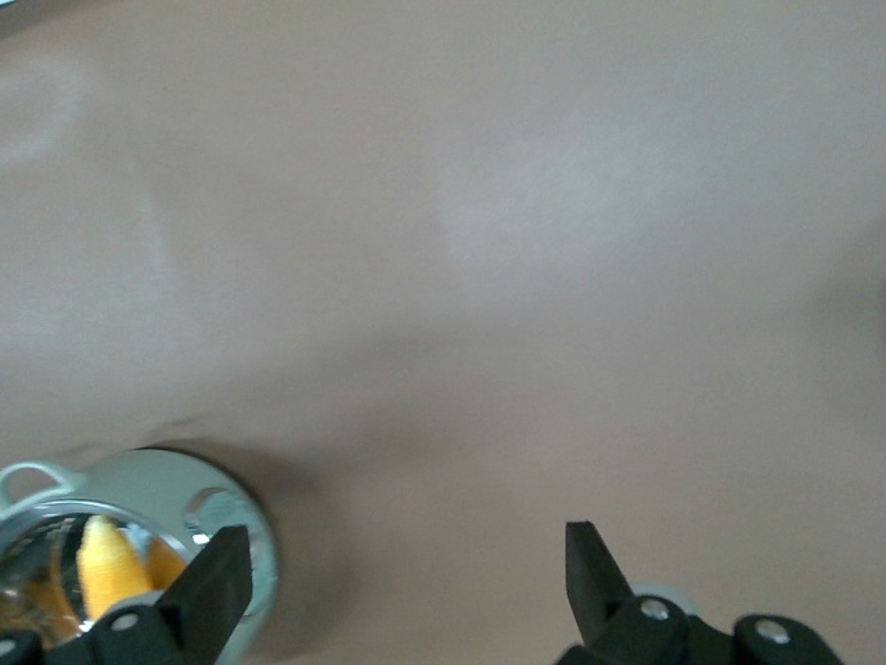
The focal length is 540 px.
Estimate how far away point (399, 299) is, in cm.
53.1
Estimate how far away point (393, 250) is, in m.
0.525
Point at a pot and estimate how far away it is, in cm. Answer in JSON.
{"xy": [208, 520], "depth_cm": 46.8}
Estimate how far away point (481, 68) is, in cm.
49.9
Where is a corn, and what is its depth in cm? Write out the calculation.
Position in the image: (104, 568)
Edges: (79, 576), (133, 548)
Span in pixels = √((133 - 79)² + (576 - 548)²) = 61 px
Actual span ≈ 5.4 cm
Distance = focal length × actual span / span in pixels = 540 × 5.4 / 61 = 47.8 cm
